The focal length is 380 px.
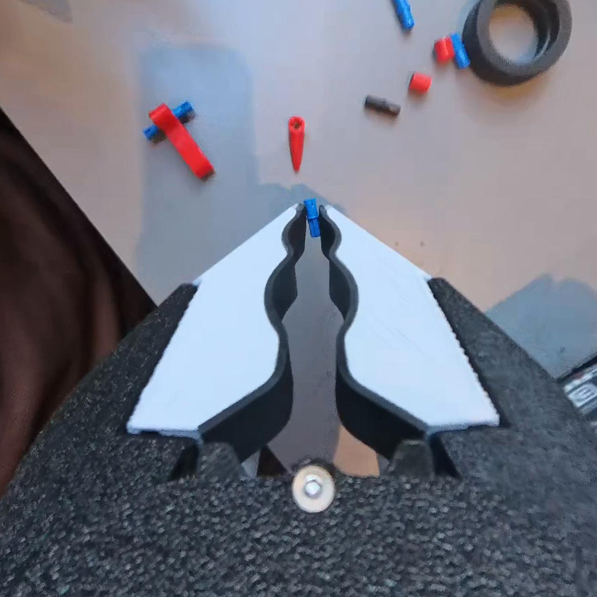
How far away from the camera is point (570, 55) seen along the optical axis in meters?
0.153

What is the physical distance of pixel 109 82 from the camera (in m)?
0.159

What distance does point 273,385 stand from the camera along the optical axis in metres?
0.073

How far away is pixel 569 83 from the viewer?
0.156 m

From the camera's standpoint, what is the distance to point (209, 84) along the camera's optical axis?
0.158 meters

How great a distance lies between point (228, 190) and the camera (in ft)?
0.554

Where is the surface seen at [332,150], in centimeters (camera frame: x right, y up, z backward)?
(1.6, 6.9, -16.5)

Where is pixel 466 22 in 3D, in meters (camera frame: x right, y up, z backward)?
(0.075, 0.123, -0.147)

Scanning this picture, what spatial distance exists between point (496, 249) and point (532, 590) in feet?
0.511

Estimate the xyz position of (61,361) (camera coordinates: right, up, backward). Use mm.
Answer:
(-124, -31, -212)

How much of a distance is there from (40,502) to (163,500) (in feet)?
0.063

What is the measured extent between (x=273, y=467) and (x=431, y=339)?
0.712 ft

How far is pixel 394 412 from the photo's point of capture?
2.69 inches

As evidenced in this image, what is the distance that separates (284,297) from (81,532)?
6.2 centimetres

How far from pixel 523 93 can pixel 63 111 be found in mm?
208

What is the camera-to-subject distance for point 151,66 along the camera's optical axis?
0.515ft

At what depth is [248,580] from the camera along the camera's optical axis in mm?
49
